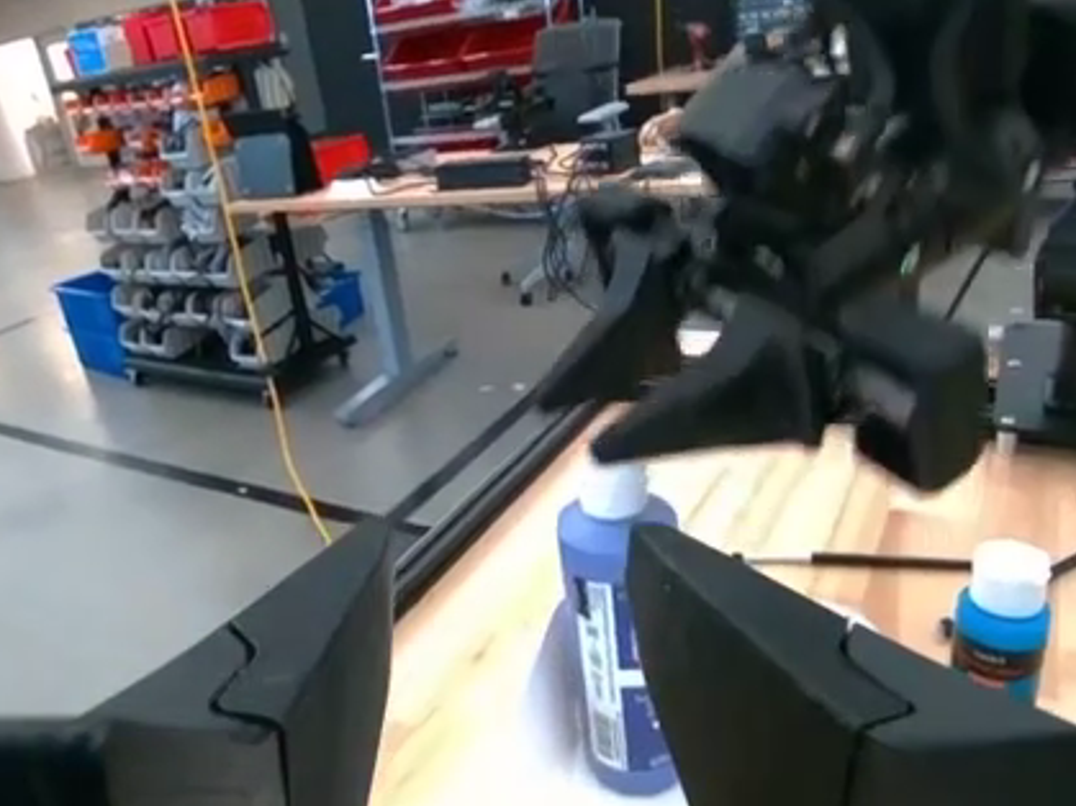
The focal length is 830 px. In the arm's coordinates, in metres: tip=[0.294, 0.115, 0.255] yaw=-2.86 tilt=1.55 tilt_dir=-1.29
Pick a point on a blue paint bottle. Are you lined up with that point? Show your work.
Blue paint bottle: pixel (612, 643)
Spot straight below the gripper: below the picture
Gap right in the picture ≈ 0.041 m
Gap up in the picture ≈ 0.193 m
Picture right, in the arm's axes = (cos(yaw), sin(yaw)) = (cos(-2.86), sin(-2.86)) = (-0.961, -0.278)
Picture up, in the arm's axes = (-sin(yaw), cos(yaw)) = (0.278, -0.961)
Move = gap right × picture right + gap up × picture up = 0.041 × (-0.961, -0.278) + 0.193 × (0.278, -0.961) = (0.014, -0.197) m
Goal = tip + move = (0.294, 0.115) + (0.014, -0.197) = (0.308, -0.082) m
Length of the move = √(0.014² + (-0.197)²) = 0.197 m
Lined up (within 0.02 m)? 0.197 ≥ 0.02, so no
